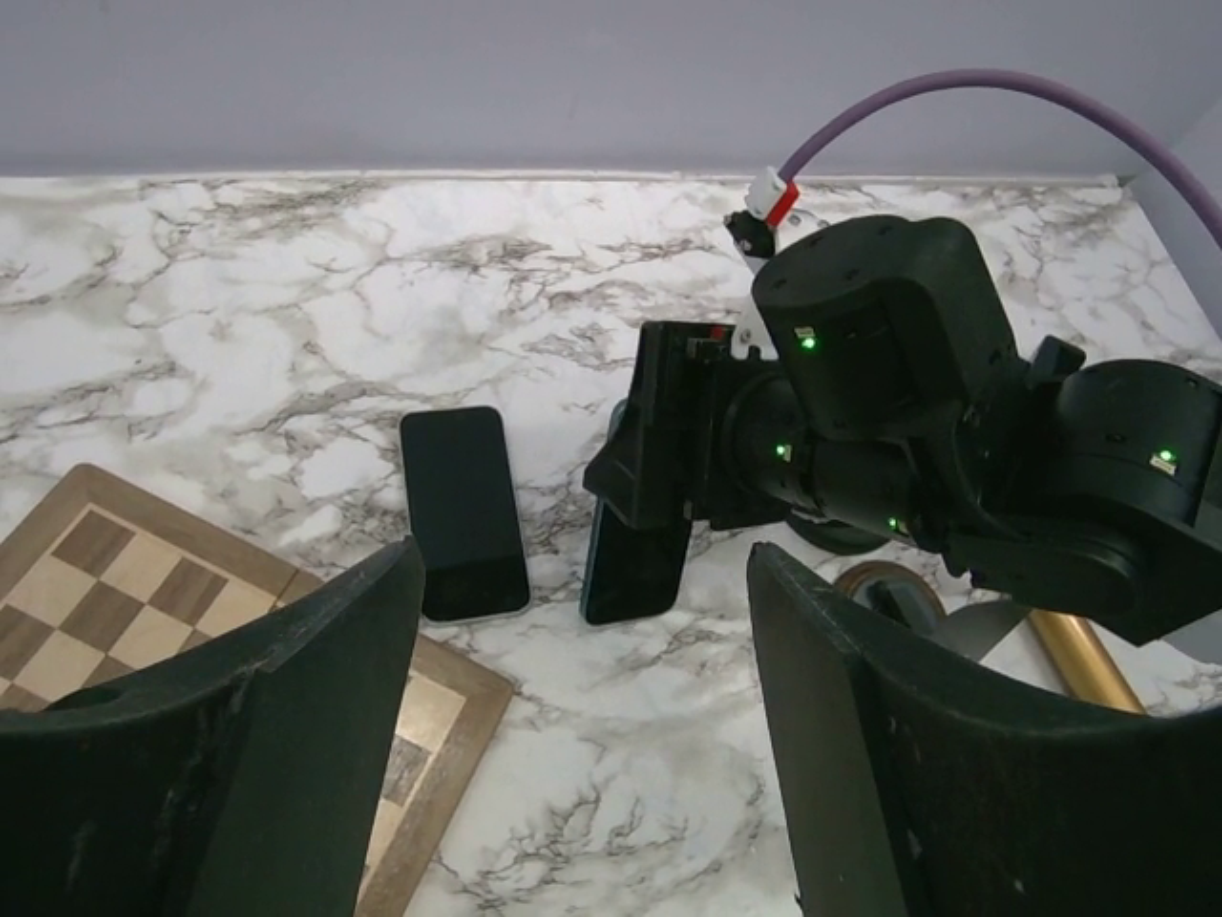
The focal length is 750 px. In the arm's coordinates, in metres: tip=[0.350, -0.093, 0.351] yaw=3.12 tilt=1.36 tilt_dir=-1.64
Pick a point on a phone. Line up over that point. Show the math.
Phone: at (455, 457)
Going straight down, the gripper lands at: (484, 751)
Error right in the picture ≈ -0.033 m
Error up in the picture ≈ 0.185 m
Picture right, in the arm's axes = (cos(yaw), sin(yaw)) = (cos(3.12), sin(3.12)) = (-1.000, 0.022)
Picture up, in the arm's axes = (-sin(yaw), cos(yaw)) = (-0.022, -1.000)
Move = error right * picture right + error up * picture up = -0.033 * (-1.000, 0.022) + 0.185 * (-0.022, -1.000) = (0.029, -0.186) m
New position = tip + move = (0.350, -0.093) + (0.029, -0.186) = (0.379, -0.279) m
Distance to move = sqrt(0.029^2 + (-0.186)^2) = 0.188 m
Lined up to begin with (within 0.02 m)? 0.188 >= 0.02, so no
